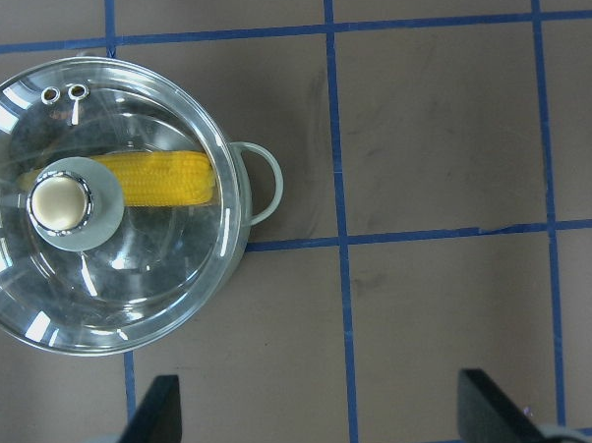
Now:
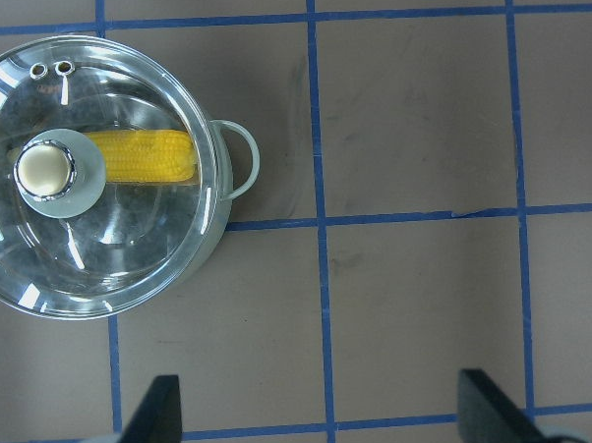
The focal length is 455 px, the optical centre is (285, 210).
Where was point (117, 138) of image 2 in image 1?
[132, 161]
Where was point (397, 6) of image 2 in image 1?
[419, 15]
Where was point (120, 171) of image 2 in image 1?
[136, 195]
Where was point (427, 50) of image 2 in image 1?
[450, 61]
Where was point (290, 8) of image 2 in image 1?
[307, 19]
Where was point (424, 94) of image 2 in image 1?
[448, 107]
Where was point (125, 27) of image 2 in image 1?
[137, 43]
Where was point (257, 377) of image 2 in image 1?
[278, 403]
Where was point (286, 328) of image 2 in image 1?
[308, 352]
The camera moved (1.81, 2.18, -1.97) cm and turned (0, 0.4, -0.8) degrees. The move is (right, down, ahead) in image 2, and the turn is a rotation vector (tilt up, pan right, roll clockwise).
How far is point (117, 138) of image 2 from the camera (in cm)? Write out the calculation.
In image 1: (132, 161)
Lens distortion: small
Without the rotation = (132, 161) rotated by (0, -0.4, 0.8) degrees = (129, 159)
Shift in y = 159 − 138 = 21 px
Pixels from centre = 159 − 210 = -51 px
Depth = (focal length × move down − pixels from centre × move ahead) ÷ shift = (455 × 2.18 − (-51) × (-1.97)) ÷ 21 = (991.9 − 100.47) ÷ 21 = 891.43 ÷ 21 = 42.4 cm
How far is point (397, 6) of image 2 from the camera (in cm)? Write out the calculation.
In image 1: (419, 15)
Lens distortion: small
Without the rotation = (419, 15) rotated by (0, -0.4, 0.8) degrees = (418, 17)
Shift in x = 418 − 397 = 21 px
Pixels from centre = 418 − 285 = 133 px
Depth = (focal length × move right − pixels from centre × move ahead) ÷ shift = (455 × 1.81 − 133 × (-1.97)) ÷ 21 = (823.55 − (-262.01)) ÷ 21 = 1085.56 ÷ 21 = 51.7 cm
